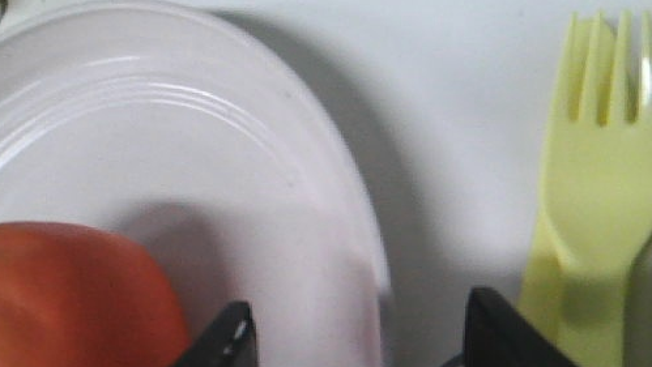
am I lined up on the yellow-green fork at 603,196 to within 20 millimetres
No.
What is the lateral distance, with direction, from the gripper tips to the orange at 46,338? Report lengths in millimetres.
Left by 63 millimetres.
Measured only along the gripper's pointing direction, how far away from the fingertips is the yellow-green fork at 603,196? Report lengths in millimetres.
22 millimetres.
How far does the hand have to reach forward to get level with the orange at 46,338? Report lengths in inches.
0.4 inches.
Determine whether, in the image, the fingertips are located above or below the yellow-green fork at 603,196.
Below.
